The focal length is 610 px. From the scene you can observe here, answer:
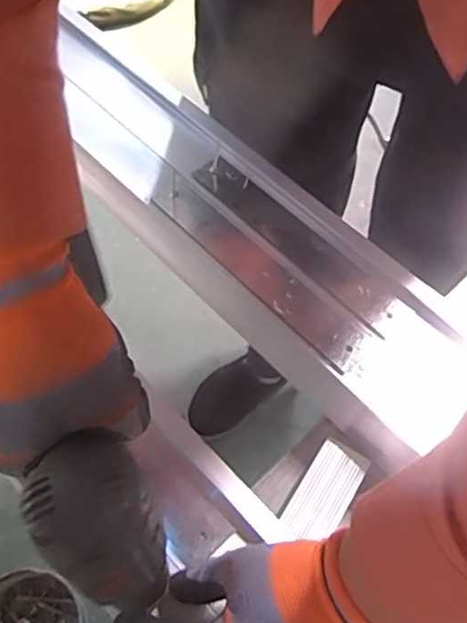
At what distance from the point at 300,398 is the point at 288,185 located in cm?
58.2

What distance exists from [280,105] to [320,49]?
6.8cm

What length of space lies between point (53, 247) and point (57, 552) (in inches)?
4.96

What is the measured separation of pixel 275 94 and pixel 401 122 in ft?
0.52

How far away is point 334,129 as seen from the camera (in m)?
0.70

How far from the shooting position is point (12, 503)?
3.295 ft

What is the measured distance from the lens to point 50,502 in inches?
9.88

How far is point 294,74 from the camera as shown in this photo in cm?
65.9

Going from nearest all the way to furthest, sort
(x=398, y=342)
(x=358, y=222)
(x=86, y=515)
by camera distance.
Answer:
(x=86, y=515)
(x=398, y=342)
(x=358, y=222)

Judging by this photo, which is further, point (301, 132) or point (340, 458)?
point (301, 132)

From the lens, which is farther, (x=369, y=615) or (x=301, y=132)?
(x=301, y=132)

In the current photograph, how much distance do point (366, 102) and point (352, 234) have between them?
183 mm

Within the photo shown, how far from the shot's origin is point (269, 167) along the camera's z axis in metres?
0.61

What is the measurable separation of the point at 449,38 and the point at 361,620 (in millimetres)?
402

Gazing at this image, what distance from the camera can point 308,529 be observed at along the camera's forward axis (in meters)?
0.47

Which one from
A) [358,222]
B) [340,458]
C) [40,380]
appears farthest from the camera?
[358,222]

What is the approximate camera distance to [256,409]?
111.3cm

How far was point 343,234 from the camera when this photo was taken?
1.990 feet

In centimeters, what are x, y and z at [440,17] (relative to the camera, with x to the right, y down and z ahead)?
(14.9, -21.1, 44.8)

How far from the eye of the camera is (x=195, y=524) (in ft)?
1.39

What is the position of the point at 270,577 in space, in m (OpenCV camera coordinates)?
(0.021, 0.148, 0.336)

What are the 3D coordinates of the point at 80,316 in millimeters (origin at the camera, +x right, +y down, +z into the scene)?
(-71, 2, 282)

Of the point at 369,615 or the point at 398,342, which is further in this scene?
the point at 398,342
